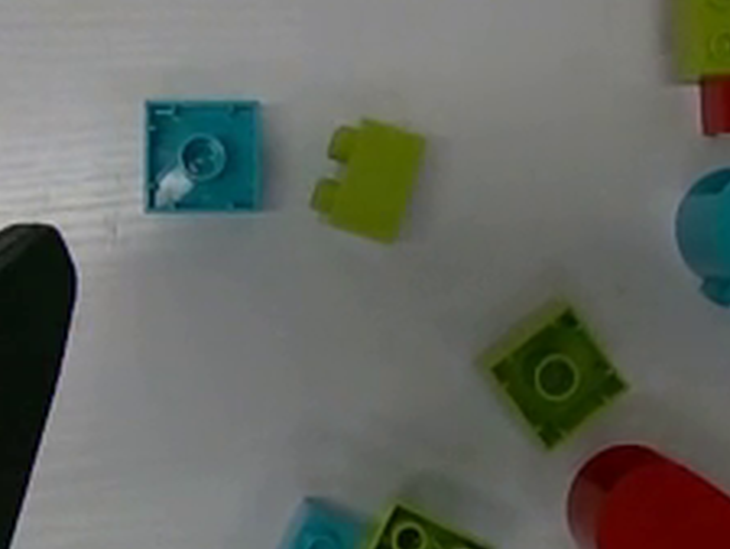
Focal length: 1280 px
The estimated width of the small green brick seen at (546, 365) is 3 centimeters.
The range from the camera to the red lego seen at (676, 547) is 36 centimeters.
